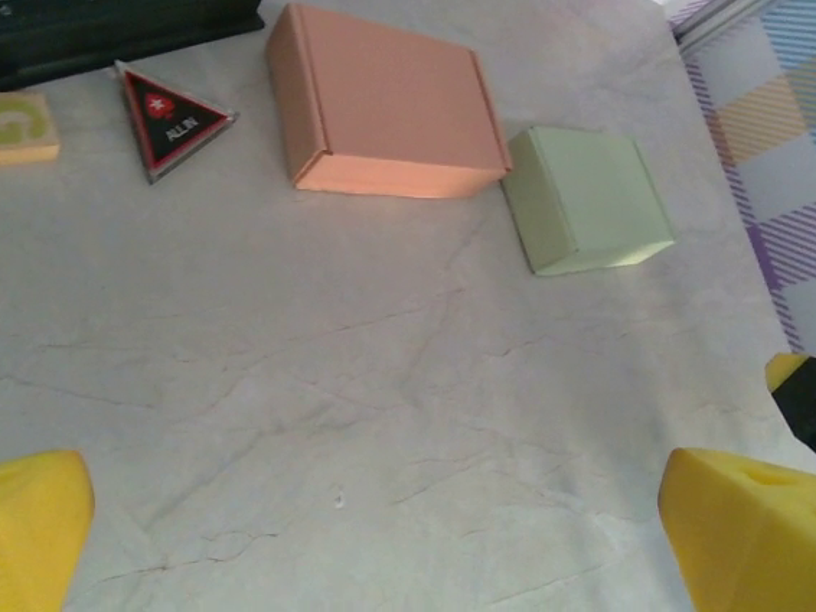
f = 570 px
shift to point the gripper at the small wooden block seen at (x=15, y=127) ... left 6.3 in, then up 0.7 in
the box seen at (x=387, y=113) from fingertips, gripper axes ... right 0.4 in, then up 0.2 in, then forward 11.1 in
